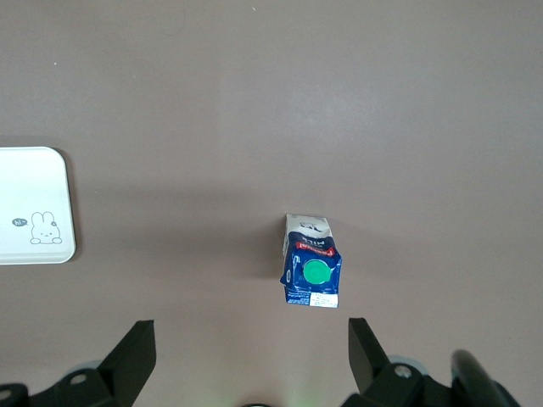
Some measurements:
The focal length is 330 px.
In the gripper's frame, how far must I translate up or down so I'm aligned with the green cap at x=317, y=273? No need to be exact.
In the gripper's frame, the vertical correction needed to align with the green cap at x=317, y=273 is 6 centimetres down.
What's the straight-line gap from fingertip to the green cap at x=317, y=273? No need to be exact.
Right now, the green cap at x=317, y=273 is 28 centimetres from the gripper tips.
